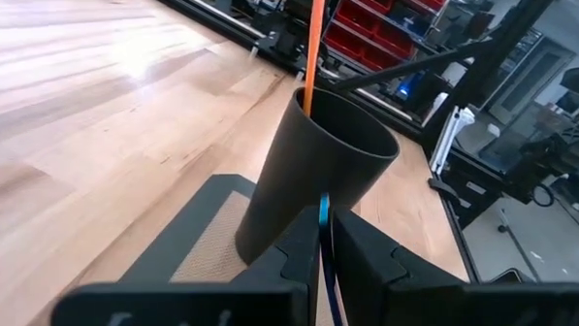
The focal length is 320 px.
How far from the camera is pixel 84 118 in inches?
11.94

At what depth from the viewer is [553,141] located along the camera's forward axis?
2.180 ft

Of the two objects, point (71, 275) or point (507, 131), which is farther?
point (507, 131)

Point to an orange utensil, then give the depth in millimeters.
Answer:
(316, 39), 206 millimeters

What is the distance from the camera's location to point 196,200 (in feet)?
0.928

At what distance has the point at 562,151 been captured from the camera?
64.5 cm

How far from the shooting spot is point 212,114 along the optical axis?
0.414 m

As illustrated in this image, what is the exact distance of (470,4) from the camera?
4.509 metres

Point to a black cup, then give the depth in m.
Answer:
(321, 156), 0.181 m

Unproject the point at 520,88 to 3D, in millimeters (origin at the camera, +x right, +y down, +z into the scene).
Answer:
(3027, -974, 4000)

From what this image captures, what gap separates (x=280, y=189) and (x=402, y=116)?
634 millimetres

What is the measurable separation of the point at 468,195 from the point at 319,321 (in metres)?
0.653

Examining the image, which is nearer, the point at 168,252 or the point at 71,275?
the point at 71,275

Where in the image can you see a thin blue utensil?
(323,209)

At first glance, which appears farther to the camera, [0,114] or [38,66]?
[38,66]

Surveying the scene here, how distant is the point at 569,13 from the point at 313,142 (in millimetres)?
5794

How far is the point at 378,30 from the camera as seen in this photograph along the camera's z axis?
5.082m

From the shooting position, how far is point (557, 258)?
122.45 inches

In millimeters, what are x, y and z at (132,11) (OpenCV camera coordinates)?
(-286, -276, 580)

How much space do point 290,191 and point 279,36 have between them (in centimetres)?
55.8
